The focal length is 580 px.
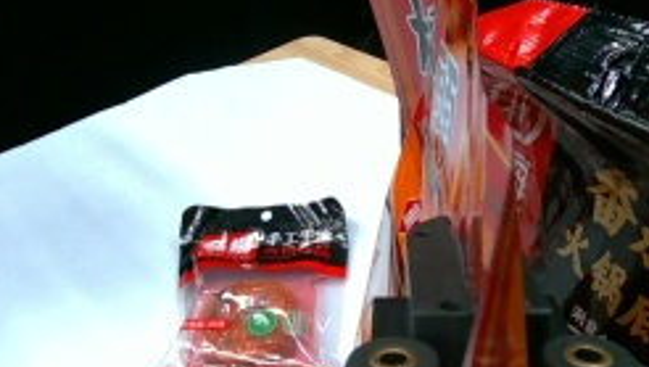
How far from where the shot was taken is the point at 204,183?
0.498 metres

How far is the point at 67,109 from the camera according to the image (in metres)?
1.314

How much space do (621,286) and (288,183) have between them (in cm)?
33.5

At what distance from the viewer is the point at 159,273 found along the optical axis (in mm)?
417

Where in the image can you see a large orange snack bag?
(444, 106)

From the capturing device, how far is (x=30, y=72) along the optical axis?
1244 millimetres

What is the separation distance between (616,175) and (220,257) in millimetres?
279

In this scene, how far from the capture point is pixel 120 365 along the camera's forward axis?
356 mm

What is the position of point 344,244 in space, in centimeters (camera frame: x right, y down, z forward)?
(1.5, 4.2, 39.8)

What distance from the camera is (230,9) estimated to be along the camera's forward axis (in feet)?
4.855

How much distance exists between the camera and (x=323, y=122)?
552 millimetres

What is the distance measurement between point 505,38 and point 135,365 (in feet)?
0.935

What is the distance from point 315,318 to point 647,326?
22.1 cm

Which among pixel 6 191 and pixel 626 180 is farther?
pixel 6 191

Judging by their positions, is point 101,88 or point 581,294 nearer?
point 581,294

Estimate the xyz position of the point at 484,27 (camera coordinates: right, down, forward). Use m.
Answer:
(0.058, -0.057, 0.206)

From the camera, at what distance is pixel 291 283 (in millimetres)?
369
